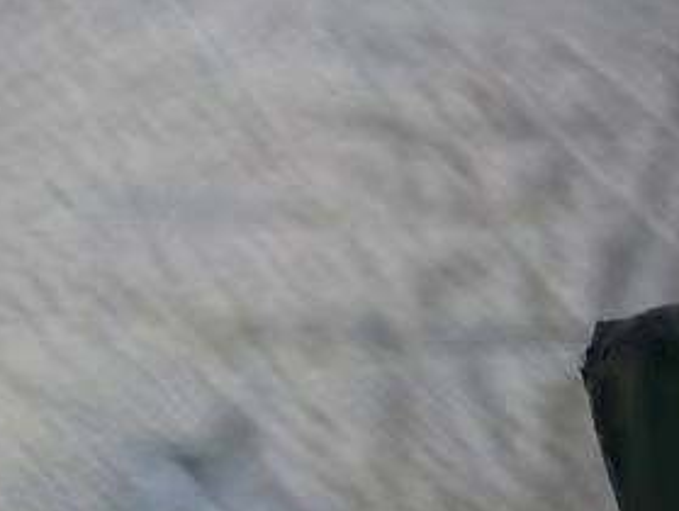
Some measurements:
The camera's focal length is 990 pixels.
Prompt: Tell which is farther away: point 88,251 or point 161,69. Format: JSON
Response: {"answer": "point 161,69"}

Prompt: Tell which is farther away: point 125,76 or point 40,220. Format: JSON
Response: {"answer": "point 125,76"}

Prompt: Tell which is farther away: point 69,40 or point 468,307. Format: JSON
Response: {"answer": "point 69,40"}

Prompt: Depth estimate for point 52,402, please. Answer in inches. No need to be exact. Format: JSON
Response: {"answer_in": 15}

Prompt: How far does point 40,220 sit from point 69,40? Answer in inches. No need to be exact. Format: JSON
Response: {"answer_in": 8}

